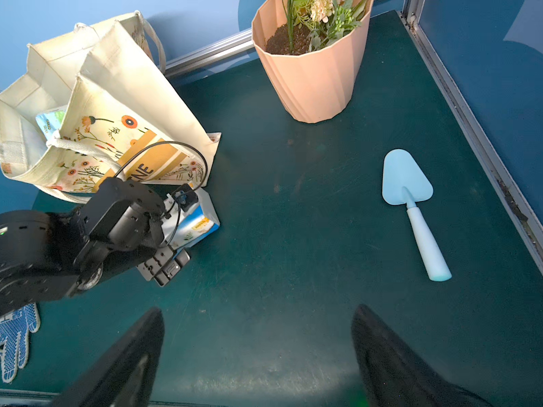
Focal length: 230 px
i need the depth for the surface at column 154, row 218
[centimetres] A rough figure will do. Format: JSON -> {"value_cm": 29}
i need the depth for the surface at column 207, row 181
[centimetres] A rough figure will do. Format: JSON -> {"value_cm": 52}
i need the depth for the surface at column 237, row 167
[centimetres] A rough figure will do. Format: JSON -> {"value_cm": 52}
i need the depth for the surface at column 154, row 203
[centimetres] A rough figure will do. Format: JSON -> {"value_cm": 29}
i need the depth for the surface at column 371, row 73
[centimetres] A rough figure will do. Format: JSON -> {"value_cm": 52}
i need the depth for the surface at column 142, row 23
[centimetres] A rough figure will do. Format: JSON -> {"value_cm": 43}
